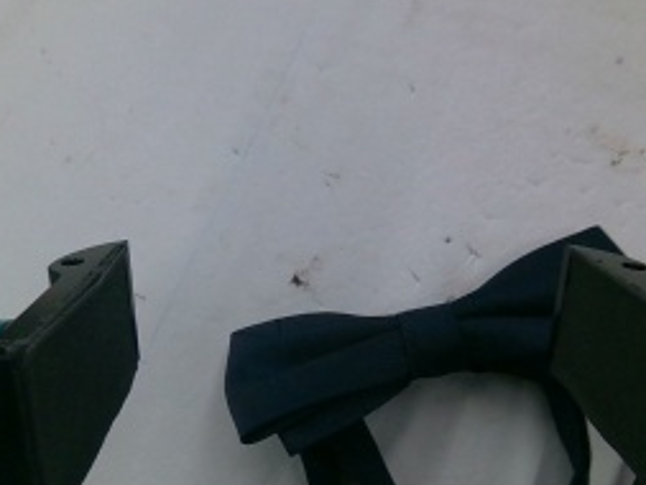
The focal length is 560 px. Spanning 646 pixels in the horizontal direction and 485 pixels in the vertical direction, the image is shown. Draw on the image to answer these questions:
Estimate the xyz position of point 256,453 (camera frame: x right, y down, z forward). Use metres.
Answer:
(-0.021, 0.067, 0.173)

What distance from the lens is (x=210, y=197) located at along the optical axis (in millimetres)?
208

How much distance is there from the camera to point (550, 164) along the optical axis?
0.196 meters

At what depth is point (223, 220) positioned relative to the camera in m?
0.204

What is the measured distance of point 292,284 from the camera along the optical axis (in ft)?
0.630

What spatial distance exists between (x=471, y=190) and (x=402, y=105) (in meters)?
0.043

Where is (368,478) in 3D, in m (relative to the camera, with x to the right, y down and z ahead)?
(0.013, 0.066, 0.156)

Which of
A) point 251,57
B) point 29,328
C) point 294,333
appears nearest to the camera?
point 29,328

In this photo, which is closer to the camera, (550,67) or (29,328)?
(29,328)

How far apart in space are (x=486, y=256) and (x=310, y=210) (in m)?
0.062

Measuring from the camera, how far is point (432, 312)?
0.160 metres

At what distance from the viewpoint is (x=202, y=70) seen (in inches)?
9.08

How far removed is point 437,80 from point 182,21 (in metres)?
0.115

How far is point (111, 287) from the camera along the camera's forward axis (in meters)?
0.089

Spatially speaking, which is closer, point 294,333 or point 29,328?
point 29,328

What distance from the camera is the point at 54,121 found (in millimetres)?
231

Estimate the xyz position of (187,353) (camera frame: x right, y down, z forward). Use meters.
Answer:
(-0.047, 0.038, 0.188)

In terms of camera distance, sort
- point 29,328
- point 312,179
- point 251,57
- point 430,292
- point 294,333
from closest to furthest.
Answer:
point 29,328 < point 294,333 < point 430,292 < point 312,179 < point 251,57

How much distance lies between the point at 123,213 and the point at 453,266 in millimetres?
124

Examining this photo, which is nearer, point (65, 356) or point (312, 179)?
point (65, 356)

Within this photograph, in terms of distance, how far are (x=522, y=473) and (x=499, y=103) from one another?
0.126 meters

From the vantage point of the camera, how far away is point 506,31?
0.218 metres

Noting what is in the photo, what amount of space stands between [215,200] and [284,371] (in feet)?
0.263
